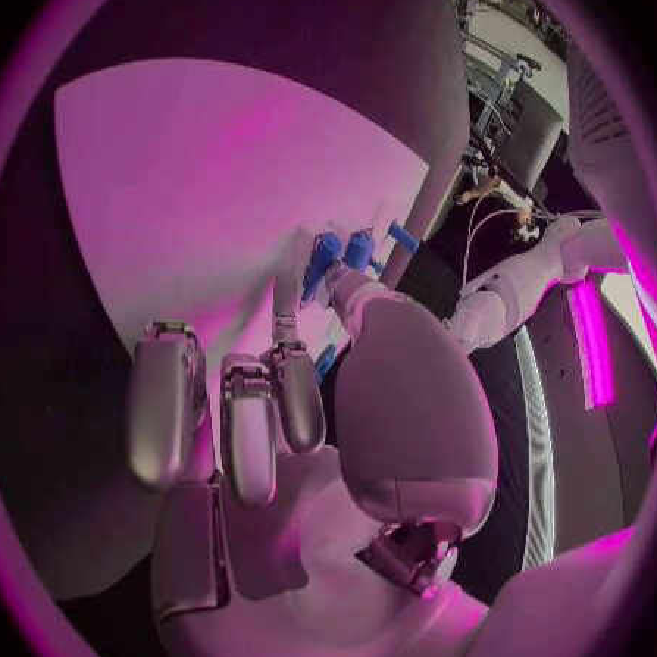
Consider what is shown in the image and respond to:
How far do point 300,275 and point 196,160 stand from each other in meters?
0.11

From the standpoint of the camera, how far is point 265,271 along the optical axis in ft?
0.39

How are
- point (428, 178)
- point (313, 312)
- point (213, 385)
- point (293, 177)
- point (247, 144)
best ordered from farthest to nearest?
point (428, 178) → point (313, 312) → point (213, 385) → point (293, 177) → point (247, 144)

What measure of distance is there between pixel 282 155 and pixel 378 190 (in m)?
0.12

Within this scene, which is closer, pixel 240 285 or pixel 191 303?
pixel 191 303

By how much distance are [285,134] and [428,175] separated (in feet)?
1.10

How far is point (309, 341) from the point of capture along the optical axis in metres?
0.26

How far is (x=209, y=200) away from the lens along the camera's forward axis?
6.6cm

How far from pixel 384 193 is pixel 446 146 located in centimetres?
26.3

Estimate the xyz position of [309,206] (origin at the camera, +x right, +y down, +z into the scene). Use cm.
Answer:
(-1.2, -6.3, 11.8)

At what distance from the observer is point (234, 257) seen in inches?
3.67

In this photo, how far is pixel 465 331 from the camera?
311mm

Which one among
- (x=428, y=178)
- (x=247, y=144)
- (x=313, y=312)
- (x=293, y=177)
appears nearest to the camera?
(x=247, y=144)

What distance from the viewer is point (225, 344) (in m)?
0.12

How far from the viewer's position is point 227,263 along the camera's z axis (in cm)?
9.1

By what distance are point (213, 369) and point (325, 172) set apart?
5.15 inches

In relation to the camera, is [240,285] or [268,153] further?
[240,285]

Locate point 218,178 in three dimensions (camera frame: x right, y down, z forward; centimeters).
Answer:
(-4.4, -4.9, 6.4)

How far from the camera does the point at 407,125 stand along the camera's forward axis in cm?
15.0

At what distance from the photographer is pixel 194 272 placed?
77 millimetres

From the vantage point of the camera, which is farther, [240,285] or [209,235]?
[240,285]

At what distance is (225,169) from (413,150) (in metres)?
0.23

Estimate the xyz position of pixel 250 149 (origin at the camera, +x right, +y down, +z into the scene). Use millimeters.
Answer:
(-32, -62, 67)
